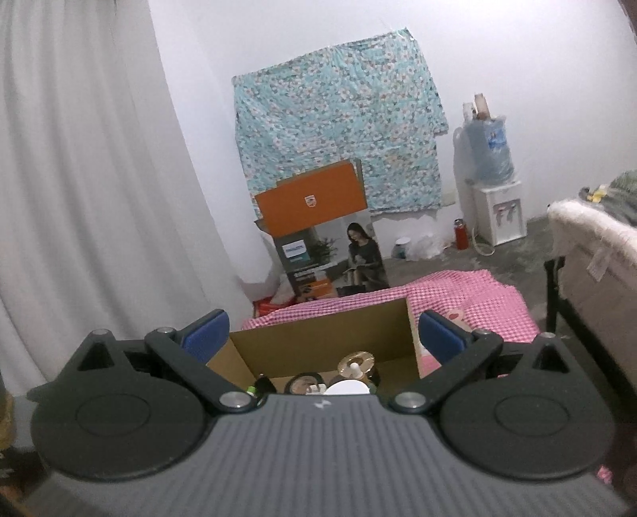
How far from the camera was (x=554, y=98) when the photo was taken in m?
1.308

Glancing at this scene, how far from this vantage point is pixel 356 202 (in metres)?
1.243

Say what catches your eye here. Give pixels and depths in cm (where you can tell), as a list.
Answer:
- gold jar (356, 364): 42.8 cm
- water dispenser (494, 191)
- bed (597, 247)
- orange-topped product carton (319, 243): 131.4 cm
- floral cloth (339, 119): 172.0 cm

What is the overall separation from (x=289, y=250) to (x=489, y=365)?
1.271 metres

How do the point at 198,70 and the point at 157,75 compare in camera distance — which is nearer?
the point at 157,75

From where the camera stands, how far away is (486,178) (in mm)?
1517

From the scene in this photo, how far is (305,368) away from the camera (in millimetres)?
494

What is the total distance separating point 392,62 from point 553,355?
1.889m

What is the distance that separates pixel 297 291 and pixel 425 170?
107.2cm

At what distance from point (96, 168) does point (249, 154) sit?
41.05 inches

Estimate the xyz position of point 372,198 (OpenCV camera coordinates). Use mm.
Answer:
(297, -293, 1852)

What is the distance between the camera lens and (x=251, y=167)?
6.293ft

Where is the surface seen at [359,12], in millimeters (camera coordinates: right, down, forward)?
(215, -1468, 1437)

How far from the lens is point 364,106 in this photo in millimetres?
1662

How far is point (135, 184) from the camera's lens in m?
1.255

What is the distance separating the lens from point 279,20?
1526 mm

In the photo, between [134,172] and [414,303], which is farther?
[134,172]

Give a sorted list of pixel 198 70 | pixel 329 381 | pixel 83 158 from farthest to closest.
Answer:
1. pixel 198 70
2. pixel 83 158
3. pixel 329 381
